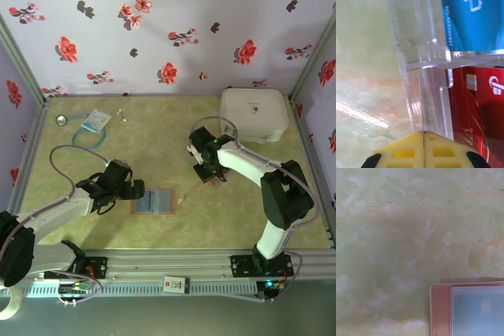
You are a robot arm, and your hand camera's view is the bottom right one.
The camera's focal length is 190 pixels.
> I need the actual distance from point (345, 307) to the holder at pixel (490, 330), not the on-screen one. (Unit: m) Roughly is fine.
Roughly 0.12 m
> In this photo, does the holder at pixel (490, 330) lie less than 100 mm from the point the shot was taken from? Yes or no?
No
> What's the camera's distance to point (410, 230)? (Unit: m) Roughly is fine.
Roughly 0.16 m
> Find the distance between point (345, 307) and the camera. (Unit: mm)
Roughly 143 mm
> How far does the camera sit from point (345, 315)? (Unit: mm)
Roughly 142 mm
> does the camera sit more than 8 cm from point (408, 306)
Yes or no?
Yes
